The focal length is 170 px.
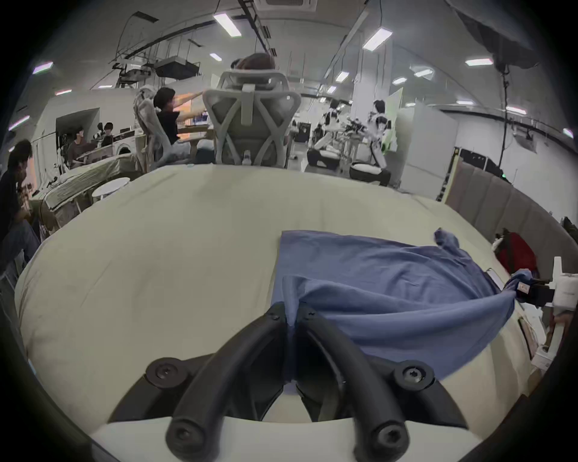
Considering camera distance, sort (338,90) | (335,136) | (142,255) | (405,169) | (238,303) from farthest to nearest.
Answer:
(338,90), (335,136), (405,169), (142,255), (238,303)

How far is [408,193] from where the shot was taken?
884mm

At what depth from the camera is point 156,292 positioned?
201mm

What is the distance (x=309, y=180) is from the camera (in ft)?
2.484

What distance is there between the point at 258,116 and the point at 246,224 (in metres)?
0.680

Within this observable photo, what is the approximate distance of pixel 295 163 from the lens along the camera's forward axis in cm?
339.9

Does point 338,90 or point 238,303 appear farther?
point 338,90

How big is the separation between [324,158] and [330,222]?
10.495 feet

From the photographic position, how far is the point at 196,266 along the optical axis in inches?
10.35

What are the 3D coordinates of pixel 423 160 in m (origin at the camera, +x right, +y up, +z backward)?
(2.339, 1.246, -2.226)

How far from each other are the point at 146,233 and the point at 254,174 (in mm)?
535

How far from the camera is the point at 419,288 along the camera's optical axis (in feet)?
0.803

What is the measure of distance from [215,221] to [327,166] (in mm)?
3365

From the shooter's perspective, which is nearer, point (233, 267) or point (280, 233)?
point (233, 267)

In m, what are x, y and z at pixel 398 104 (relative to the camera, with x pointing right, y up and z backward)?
(2.138, 2.507, -2.302)

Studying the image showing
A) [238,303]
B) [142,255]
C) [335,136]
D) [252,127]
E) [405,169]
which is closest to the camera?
[238,303]

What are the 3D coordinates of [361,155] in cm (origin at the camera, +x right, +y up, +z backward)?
(156.1, 165.4, -330.0)

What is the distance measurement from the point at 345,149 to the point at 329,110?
99.6 centimetres

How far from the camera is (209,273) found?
254 mm

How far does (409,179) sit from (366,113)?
3276mm

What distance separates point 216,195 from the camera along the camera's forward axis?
1.704 feet

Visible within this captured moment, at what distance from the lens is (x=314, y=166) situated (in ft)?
11.003

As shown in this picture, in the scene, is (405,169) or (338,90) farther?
(338,90)
